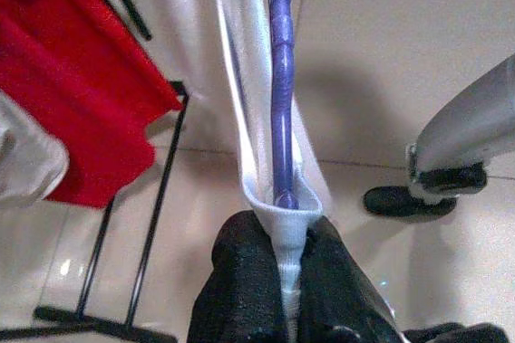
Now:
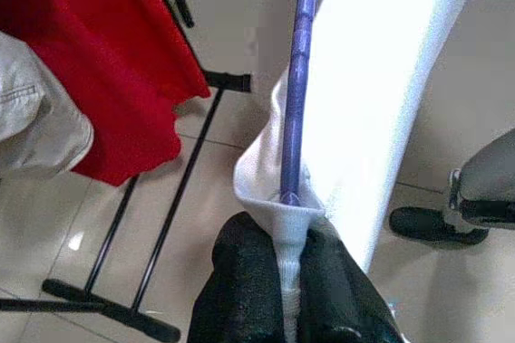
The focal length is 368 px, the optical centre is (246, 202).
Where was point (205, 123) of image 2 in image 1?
[174, 134]
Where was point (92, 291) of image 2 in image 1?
[85, 312]
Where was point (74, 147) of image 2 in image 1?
[49, 173]
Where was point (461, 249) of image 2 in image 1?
[435, 220]
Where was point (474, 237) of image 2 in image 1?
[445, 207]
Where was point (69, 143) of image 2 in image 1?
[43, 170]
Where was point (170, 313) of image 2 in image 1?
[166, 323]
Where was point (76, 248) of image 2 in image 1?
[65, 272]
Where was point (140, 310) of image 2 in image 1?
[134, 324]
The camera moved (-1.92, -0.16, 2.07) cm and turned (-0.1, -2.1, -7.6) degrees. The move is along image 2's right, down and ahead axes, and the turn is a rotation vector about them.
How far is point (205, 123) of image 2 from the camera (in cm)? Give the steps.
Match in image 1: (174, 134)
Lens distortion: small
Corrected for the turn = (174, 134) rotated by (0.1, 2.1, 7.6) degrees = (197, 126)
Parallax in x = 197 - 205 = -8 px, too small to triangulate
Depth ~ 97.6 cm
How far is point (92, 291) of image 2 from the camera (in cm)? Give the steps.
Match in image 1: (85, 312)
Lens distortion: small
Corrected for the turn = (85, 312) rotated by (0.1, 2.1, 7.6) degrees = (88, 289)
Parallax in x = 88 - 92 = -4 px, too small to triangulate
Depth ~ 92.9 cm
